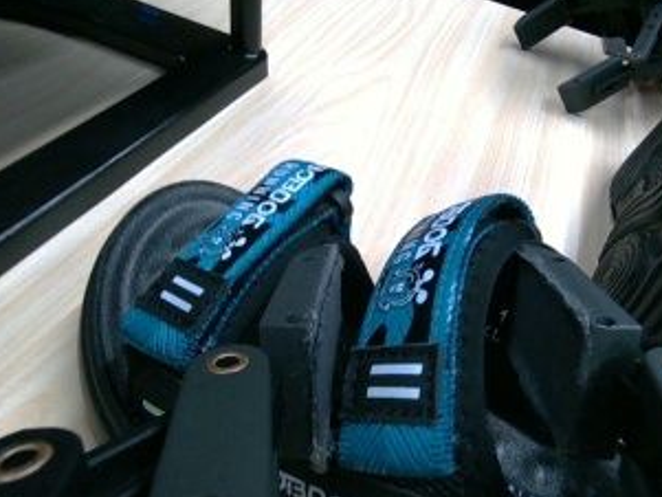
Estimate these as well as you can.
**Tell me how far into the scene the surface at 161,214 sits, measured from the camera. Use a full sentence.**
The depth of the surface at 161,214 is 17.6 cm.

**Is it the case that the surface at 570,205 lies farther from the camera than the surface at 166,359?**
Yes.

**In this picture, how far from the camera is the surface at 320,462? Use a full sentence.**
The surface at 320,462 appears at a camera distance of 7.8 cm.

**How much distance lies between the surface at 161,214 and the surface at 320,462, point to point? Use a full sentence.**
A string stretched from the surface at 161,214 to the surface at 320,462 would measure 12.3 cm.

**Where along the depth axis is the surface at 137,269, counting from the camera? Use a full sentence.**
The camera sees the surface at 137,269 at a depth of 16.0 cm.

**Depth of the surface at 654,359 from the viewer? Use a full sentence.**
The distance from the camera to the surface at 654,359 is 6.3 cm.

